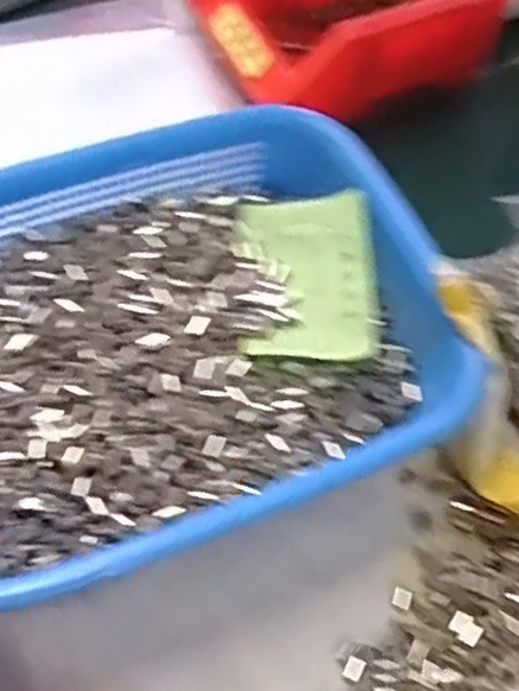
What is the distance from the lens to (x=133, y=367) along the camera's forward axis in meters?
0.396

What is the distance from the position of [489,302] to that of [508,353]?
27 mm

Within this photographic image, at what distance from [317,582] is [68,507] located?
0.425 ft

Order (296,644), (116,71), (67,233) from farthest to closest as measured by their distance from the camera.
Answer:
(116,71) > (67,233) > (296,644)

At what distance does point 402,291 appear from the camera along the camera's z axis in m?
0.438

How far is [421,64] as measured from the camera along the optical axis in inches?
20.93

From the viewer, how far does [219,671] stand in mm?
370

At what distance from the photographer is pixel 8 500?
35.4 cm

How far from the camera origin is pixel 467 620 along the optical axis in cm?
39.9

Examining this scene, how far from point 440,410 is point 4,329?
0.697 ft

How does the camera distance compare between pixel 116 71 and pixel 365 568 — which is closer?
pixel 365 568

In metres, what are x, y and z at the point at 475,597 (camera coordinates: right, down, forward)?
(0.105, 0.125, 0.406)

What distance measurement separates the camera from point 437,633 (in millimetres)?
395

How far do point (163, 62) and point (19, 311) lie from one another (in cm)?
21.7

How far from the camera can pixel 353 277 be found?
1.401ft

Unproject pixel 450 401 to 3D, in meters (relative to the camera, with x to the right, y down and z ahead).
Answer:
(0.088, 0.027, 0.389)

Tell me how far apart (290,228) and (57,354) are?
145 millimetres

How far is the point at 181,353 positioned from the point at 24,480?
9.8cm

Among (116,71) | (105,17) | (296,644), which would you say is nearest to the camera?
(296,644)

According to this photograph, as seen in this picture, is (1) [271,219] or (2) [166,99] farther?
(2) [166,99]

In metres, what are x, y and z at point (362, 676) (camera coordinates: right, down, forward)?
(0.048, 0.156, 0.382)

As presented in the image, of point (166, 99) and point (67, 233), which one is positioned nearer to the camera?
point (67, 233)

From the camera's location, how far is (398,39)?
501 mm
